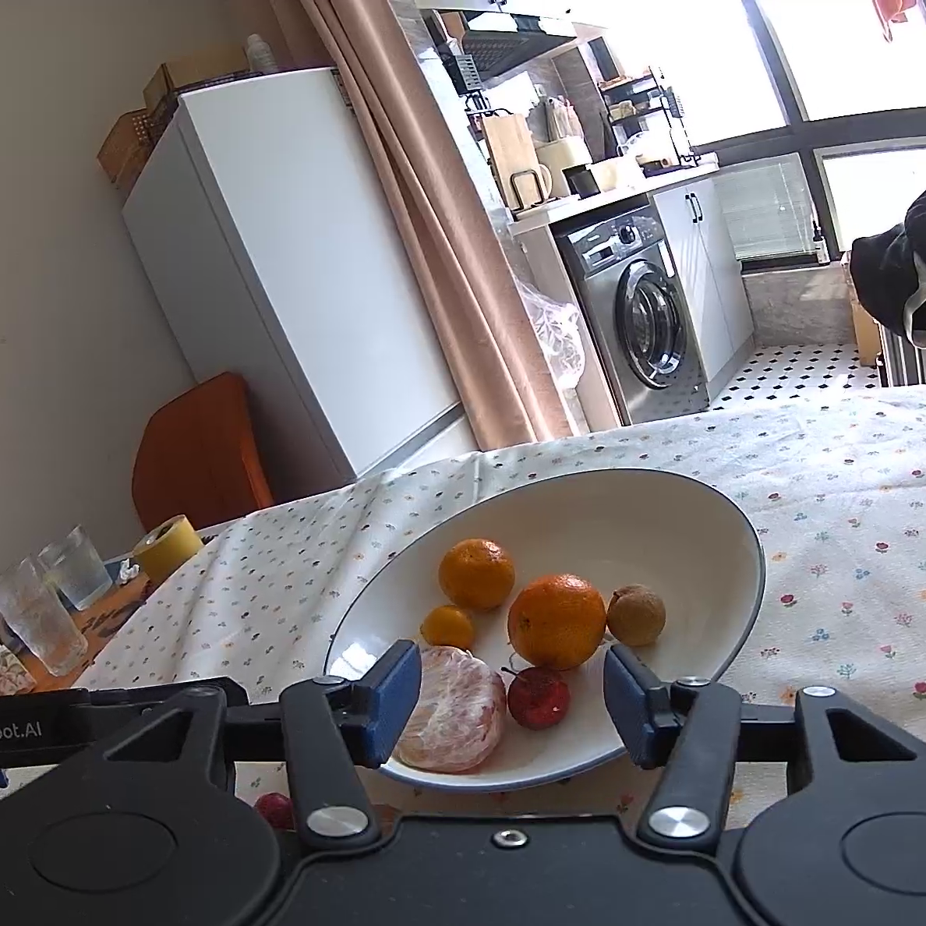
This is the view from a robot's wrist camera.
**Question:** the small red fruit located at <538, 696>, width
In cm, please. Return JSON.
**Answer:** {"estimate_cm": 2.7}

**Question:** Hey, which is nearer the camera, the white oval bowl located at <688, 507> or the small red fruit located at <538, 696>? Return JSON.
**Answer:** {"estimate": "small red fruit"}

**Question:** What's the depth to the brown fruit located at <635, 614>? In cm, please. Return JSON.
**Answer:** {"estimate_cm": 23.9}

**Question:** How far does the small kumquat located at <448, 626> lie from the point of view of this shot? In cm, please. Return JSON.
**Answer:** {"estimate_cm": 28.3}

